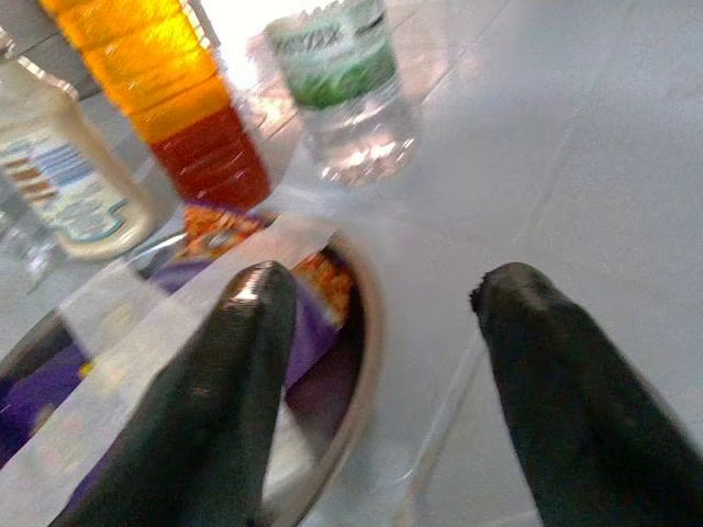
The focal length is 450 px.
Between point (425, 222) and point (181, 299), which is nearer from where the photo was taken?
point (181, 299)

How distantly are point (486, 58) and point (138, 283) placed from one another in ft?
0.983

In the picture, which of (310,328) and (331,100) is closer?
(310,328)

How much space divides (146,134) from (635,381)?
233 millimetres

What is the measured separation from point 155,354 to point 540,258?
0.504 feet

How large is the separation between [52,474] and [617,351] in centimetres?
15.7

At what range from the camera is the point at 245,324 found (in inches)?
2.77

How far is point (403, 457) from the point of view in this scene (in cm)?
13.5

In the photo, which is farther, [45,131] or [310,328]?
[45,131]

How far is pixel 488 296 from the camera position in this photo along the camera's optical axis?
0.094 meters

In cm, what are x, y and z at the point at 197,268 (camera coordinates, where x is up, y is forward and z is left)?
(-0.4, 18.0, 6.2)

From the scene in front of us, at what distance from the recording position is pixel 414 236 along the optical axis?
21.7 centimetres

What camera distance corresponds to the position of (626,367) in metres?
0.064

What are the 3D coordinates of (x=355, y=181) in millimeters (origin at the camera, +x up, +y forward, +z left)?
(47, 274, -2)

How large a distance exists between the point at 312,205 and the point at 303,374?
131 mm

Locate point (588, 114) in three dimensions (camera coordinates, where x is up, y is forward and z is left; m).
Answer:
(0.081, 0.250, -0.133)

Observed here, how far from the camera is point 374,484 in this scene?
133mm

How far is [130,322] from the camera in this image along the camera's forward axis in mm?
176

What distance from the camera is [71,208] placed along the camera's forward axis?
0.245 metres

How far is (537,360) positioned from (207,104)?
212 mm

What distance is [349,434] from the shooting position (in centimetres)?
13.3
